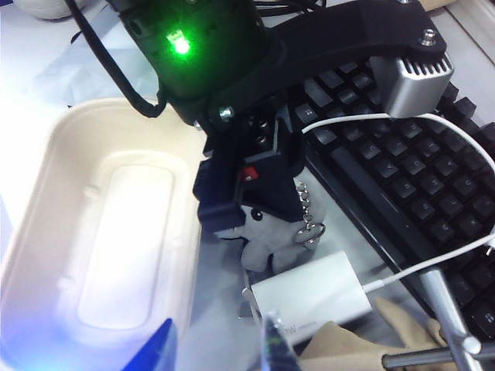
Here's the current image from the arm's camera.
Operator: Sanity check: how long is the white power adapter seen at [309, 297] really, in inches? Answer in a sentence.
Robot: Physically, the white power adapter seen at [309, 297] is about 2.2 in in length.
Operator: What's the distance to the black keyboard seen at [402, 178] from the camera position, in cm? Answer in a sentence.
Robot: The black keyboard seen at [402, 178] is at a depth of 26.3 cm.
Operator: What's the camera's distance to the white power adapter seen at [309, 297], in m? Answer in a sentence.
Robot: The white power adapter seen at [309, 297] is at a depth of 0.223 m.
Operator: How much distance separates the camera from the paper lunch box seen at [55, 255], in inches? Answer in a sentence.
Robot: The depth of the paper lunch box seen at [55, 255] is 9.7 in.
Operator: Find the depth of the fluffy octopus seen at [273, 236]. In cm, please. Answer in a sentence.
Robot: Looking through the camera, the fluffy octopus seen at [273, 236] is about 23.5 cm away.
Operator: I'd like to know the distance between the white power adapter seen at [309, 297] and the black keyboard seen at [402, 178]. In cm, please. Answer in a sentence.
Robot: The real-world distance between the white power adapter seen at [309, 297] and the black keyboard seen at [402, 178] is approximately 11.5 cm.
